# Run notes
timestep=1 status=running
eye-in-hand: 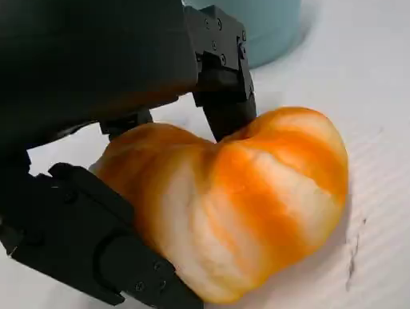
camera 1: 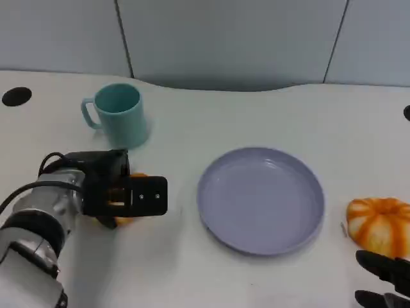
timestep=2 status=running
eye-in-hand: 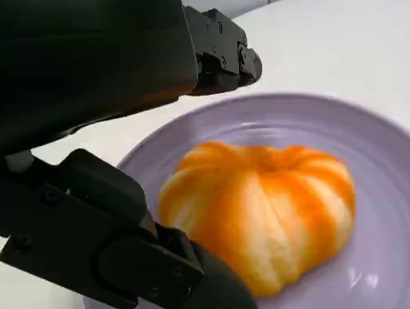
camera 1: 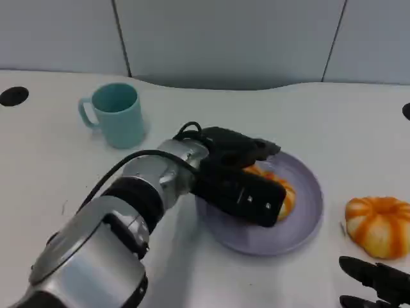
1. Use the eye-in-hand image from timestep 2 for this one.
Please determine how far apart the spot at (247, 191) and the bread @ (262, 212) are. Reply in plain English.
1.2 centimetres
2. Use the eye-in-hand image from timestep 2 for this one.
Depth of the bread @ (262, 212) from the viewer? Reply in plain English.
It's 13.6 centimetres away.
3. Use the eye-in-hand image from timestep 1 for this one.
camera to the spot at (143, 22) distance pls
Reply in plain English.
Roughly 7.4 centimetres.
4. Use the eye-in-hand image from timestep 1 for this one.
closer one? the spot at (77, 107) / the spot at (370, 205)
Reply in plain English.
Going with the spot at (77, 107).
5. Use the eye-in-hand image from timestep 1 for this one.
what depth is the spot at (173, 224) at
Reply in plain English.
The camera is 9.9 centimetres from the spot at (173, 224).
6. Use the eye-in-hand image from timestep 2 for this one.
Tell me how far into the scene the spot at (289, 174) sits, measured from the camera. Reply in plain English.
Roughly 15.1 centimetres from the viewpoint.
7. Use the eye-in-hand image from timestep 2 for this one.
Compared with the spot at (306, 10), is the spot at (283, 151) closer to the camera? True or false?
true
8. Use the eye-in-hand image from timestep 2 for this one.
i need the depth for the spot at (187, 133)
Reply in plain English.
23.4 centimetres from the camera.
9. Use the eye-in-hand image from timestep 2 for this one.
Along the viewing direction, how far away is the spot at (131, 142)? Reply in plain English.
Close to 26.9 centimetres.
